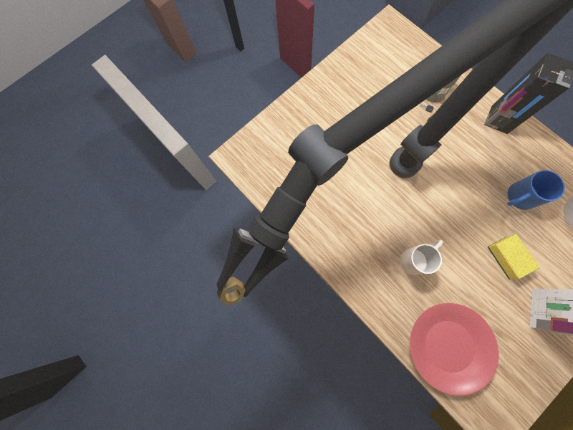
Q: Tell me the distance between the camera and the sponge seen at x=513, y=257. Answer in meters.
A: 0.743
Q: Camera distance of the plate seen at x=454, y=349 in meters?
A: 0.735
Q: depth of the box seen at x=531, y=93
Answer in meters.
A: 0.712
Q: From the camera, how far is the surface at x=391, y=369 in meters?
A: 1.561
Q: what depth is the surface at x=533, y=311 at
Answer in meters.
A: 0.740
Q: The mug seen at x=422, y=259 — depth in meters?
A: 0.785
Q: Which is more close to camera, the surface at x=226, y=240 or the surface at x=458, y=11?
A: surface at x=226, y=240
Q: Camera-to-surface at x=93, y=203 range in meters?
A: 1.827
